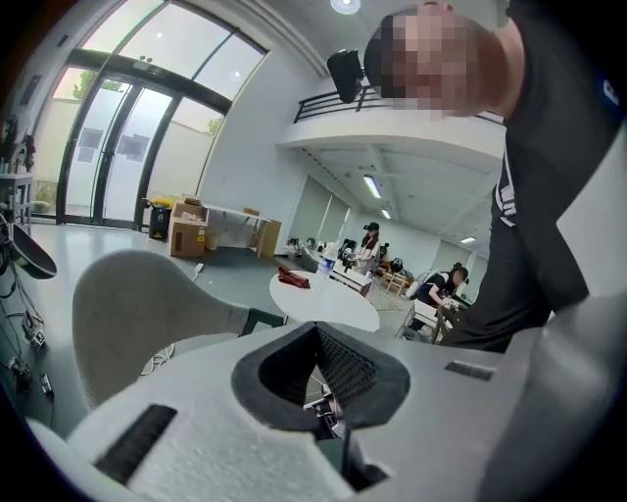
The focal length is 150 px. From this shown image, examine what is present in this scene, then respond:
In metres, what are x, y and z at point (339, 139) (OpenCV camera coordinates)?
(0.408, -1.786, 2.029)

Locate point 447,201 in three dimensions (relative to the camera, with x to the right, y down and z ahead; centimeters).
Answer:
(311.5, -115.5, 266.8)

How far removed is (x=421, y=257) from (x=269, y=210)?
5260mm

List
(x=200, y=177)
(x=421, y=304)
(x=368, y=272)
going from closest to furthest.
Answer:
(x=421, y=304) → (x=368, y=272) → (x=200, y=177)

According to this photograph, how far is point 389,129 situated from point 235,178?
271.4 centimetres

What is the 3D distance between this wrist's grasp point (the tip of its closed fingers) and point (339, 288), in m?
0.660

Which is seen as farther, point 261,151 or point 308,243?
point 308,243

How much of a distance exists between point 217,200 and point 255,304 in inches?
84.95

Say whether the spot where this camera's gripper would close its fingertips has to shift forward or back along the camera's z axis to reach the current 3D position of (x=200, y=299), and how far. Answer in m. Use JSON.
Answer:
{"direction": "forward", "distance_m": 0.224}

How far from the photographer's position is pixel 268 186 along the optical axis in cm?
312.2

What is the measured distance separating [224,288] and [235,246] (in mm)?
1633

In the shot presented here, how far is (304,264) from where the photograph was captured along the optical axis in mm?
4336

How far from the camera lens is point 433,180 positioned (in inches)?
89.66

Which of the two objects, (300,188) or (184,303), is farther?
(300,188)

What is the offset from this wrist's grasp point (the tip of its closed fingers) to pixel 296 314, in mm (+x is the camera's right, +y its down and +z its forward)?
(-62, 142, 322)

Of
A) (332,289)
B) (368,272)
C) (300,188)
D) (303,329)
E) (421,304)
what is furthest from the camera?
(300,188)

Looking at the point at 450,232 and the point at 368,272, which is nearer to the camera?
the point at 368,272

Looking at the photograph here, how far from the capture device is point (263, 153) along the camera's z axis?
267.7 cm

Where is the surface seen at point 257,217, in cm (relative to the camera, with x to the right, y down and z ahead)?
(-104.7, -62.0, 258.5)

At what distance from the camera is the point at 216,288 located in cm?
140.0

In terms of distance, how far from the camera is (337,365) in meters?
0.077

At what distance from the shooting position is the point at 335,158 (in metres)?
3.271

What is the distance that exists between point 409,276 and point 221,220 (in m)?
5.921

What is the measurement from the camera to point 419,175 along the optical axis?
236.3cm

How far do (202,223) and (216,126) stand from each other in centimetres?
197.0

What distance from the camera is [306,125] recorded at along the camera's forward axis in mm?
2374

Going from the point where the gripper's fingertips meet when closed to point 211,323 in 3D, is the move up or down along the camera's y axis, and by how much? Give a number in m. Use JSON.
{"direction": "down", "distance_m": 0.161}
